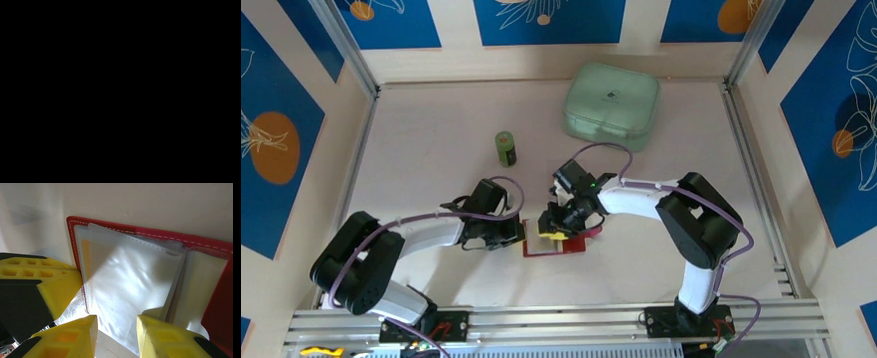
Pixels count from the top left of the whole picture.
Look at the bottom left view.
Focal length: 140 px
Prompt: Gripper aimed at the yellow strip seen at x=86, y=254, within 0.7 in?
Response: No

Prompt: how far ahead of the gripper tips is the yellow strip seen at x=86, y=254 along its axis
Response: 0.034 m

